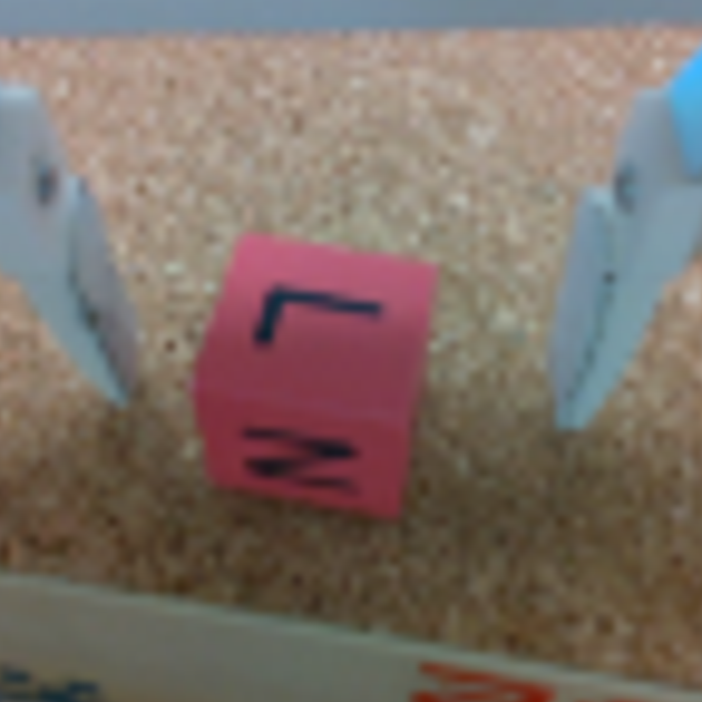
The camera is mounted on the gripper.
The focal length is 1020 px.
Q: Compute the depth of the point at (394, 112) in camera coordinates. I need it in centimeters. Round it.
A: It's 25 cm away.
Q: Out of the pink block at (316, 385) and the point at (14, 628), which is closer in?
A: The pink block at (316, 385), by the look of it.
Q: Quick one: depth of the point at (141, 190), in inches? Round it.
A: 9 in, roughly.
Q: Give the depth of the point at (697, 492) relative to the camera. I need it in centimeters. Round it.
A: The depth is 19 cm.
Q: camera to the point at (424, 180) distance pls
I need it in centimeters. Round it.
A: Depth: 24 cm.
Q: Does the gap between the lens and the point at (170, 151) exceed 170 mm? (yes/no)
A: Yes.
